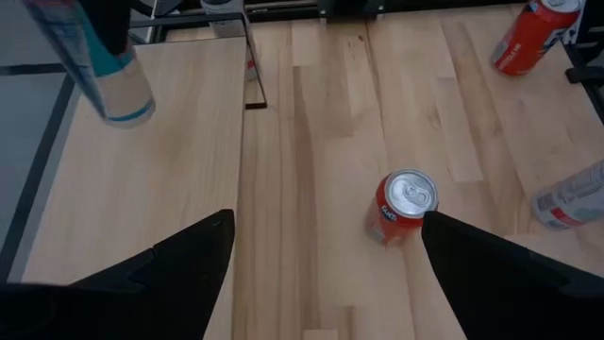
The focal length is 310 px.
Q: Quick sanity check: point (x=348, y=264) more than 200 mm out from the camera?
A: yep
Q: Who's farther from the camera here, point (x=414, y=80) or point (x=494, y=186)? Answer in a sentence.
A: My answer is point (x=414, y=80).
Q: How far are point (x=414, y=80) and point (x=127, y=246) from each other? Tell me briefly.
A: Looks like 482 mm.
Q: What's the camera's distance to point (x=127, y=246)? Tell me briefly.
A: Estimated at 284 mm.
